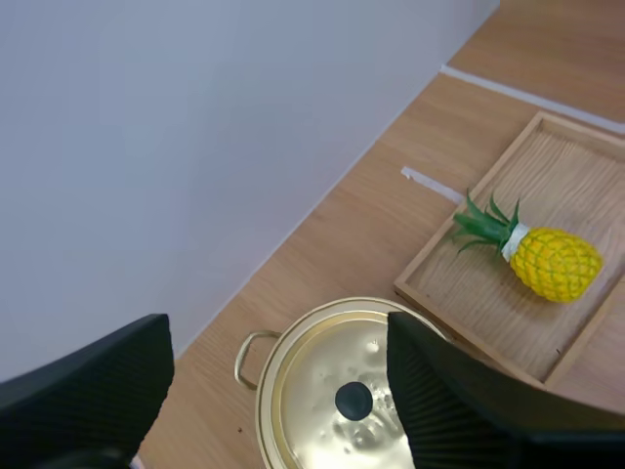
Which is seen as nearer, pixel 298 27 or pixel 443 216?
pixel 298 27

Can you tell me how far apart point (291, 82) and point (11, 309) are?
0.934ft

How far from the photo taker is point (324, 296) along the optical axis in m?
0.43

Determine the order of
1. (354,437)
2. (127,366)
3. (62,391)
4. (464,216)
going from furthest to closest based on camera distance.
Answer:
(464,216), (354,437), (127,366), (62,391)

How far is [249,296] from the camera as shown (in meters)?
0.45

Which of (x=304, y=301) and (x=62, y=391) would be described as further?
(x=304, y=301)

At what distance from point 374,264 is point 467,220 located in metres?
0.12

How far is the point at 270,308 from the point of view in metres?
0.44

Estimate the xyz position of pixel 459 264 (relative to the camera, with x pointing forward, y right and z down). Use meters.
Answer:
(0.390, 0.144, 0.032)

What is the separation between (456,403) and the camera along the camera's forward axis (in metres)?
0.07

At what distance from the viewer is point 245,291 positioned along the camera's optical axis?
45.9 cm

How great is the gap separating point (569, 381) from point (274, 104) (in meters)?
0.36

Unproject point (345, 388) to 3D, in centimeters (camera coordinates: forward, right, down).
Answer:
(27.8, 1.9, 11.4)

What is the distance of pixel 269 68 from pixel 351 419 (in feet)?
0.94

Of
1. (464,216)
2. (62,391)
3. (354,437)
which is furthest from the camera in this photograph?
(464,216)

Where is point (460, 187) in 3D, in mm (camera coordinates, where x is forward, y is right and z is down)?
(437, 163, -54)

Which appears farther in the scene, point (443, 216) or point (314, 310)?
point (443, 216)

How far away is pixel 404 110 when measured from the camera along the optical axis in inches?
20.12

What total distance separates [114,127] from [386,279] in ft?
0.96

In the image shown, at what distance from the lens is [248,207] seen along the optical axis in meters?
0.40

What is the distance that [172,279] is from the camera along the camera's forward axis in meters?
0.37

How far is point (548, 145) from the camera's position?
419 mm
